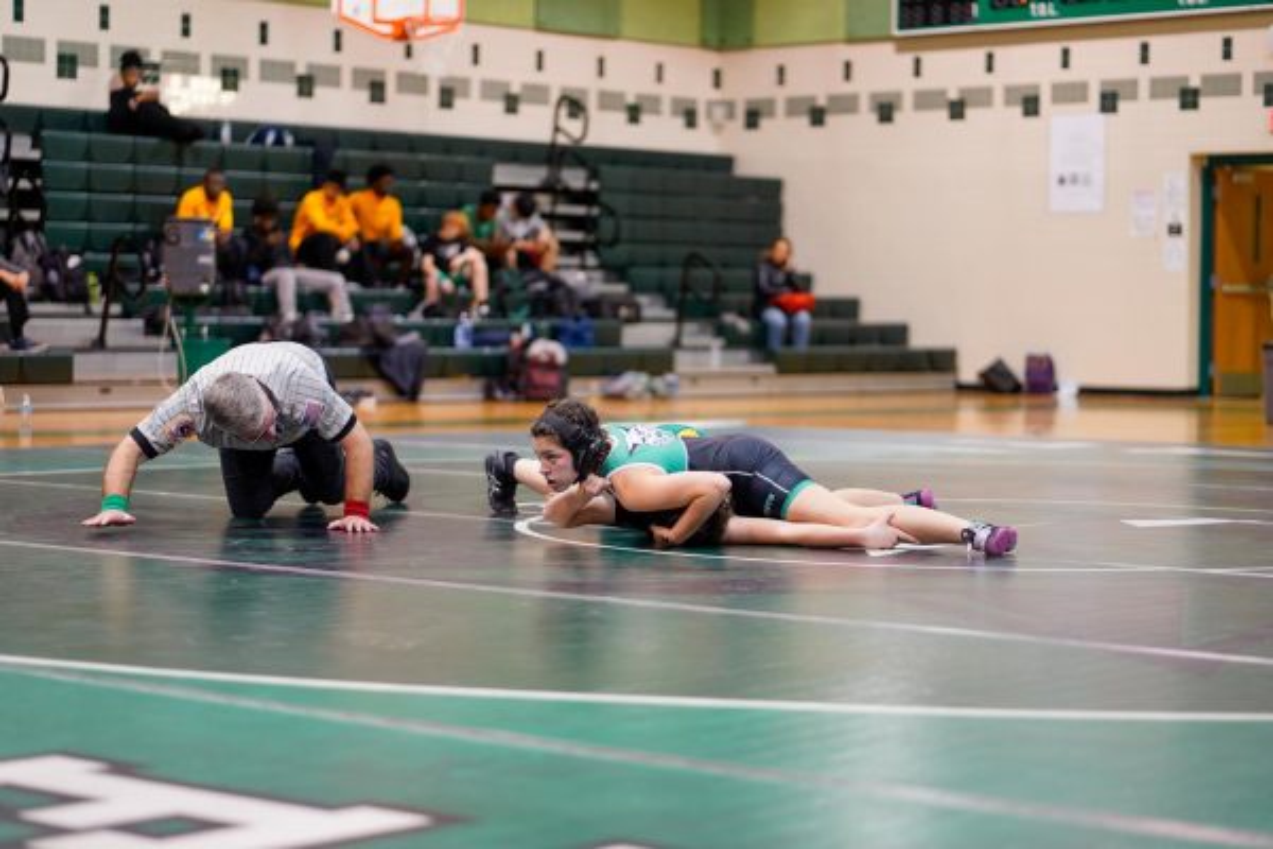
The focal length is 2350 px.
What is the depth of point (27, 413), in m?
18.53
